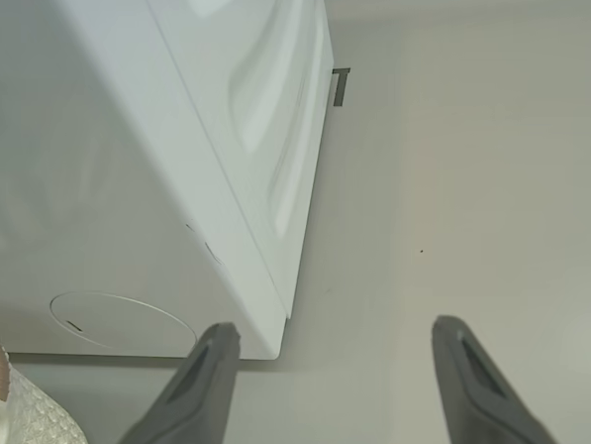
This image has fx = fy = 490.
Q1. The point at (382, 365) or the white washing machine at (179, 115): which one is farther away from the camera?
A1. the point at (382, 365)

Q2. Say the depth of the point at (380, 51).
A2. 69.2 cm

Q3. Please compute the straight-line distance between the point at (492, 287) and the white washing machine at (179, 115).
A3. 30.6 cm

